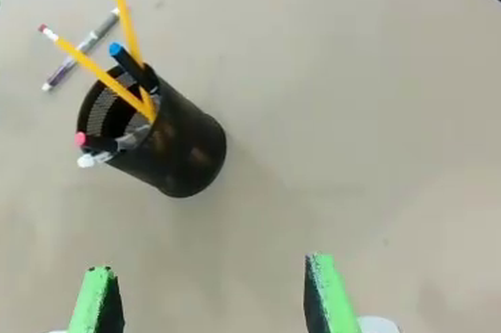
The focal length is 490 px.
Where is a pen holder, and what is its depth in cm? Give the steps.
Location: (179, 156)
Edge pixels: (93, 88), (212, 182)
Span in the image = √((212 − 93)² + (182 − 88)²) = 152 px
Physical span ≈ 12.4 cm
Distance = focal length × physical span ÷ span in the image = 490 × 12.4 ÷ 152 = 40.0 cm
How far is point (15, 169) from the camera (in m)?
0.556
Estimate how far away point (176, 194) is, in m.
0.412
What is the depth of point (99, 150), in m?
0.345
